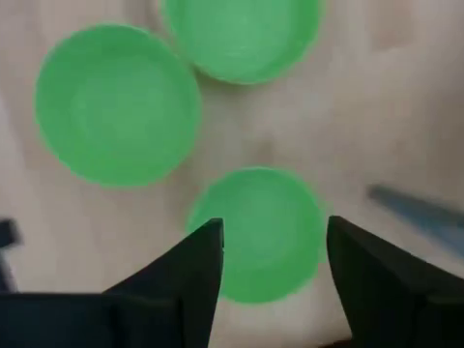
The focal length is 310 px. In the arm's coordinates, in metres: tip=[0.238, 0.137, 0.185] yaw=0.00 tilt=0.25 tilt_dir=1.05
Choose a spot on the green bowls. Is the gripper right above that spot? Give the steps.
Green bowls: at (117, 104)
Where the gripper would land: (232, 168)
Error right in the picture ≈ -0.096 m
Error up in the picture ≈ 0.055 m
Picture right, in the arm's axes = (cos(yaw), sin(yaw)) = (cos(0.00), sin(0.00)) = (1.000, 0.000)
Picture up, in the arm's axes = (-sin(yaw), cos(yaw)) = (0.000, 1.000)
Move = error right × picture right + error up × picture up = -0.096 × (1.000, 0.000) + 0.055 × (0.000, 1.000) = (-0.096, 0.055) m
Goal = tip + move = (0.238, 0.137) + (-0.096, 0.055) = (0.142, 0.192) m
Distance to move = √((-0.096)² + 0.055²) = 0.111 m
Lined up (within 0.02 m)? 0.111 ≥ 0.02, so no
